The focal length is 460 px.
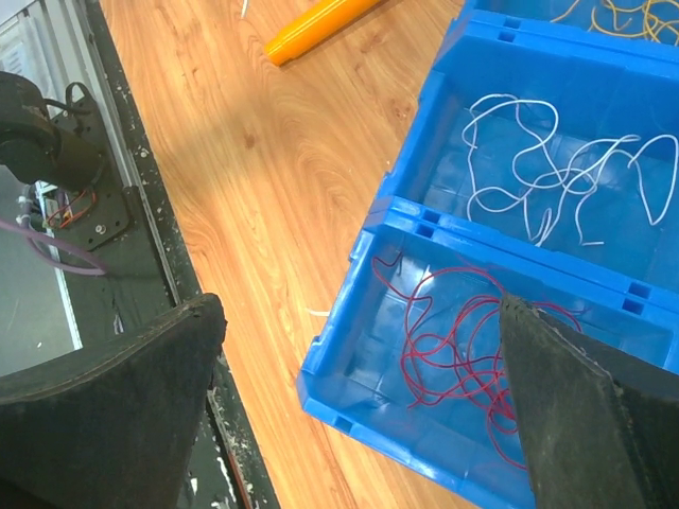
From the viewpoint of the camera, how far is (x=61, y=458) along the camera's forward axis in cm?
7.8

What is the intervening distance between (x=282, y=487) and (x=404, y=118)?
37.1 cm

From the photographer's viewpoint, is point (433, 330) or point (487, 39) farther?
point (433, 330)

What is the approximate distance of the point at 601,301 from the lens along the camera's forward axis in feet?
0.861

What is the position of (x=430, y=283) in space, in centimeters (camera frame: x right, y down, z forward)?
(8.3, 2.6, 40.7)

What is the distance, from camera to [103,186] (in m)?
0.555

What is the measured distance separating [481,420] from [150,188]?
44.0cm

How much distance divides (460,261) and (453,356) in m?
0.104

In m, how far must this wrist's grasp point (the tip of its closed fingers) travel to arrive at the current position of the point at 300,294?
0.308

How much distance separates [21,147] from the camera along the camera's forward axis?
456mm

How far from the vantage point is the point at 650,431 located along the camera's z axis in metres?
0.061

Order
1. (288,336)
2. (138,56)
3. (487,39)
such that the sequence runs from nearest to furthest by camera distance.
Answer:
(487,39)
(288,336)
(138,56)

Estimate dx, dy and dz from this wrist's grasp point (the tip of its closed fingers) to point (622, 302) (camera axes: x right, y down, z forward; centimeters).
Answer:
(16.3, 1.2, 10.9)

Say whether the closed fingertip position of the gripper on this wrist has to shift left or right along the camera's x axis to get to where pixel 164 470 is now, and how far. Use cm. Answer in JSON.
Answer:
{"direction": "left", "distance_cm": 4.7}

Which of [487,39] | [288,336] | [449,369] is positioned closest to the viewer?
[487,39]

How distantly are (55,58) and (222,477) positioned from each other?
585 millimetres

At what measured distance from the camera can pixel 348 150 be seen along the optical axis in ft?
1.532

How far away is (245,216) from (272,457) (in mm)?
241

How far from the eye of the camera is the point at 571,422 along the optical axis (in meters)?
0.087

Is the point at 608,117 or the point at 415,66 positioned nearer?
the point at 608,117

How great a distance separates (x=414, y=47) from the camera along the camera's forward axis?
1.522 feet

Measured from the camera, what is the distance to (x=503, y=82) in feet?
1.173

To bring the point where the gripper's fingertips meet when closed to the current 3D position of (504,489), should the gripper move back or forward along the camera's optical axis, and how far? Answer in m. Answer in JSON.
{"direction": "forward", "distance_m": 0.130}

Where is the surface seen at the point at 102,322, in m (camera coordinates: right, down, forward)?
(-0.261, 0.076, 0.523)

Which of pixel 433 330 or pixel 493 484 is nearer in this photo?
pixel 493 484

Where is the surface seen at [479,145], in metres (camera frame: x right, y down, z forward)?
(0.130, -0.101, 0.413)

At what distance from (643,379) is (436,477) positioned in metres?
0.232
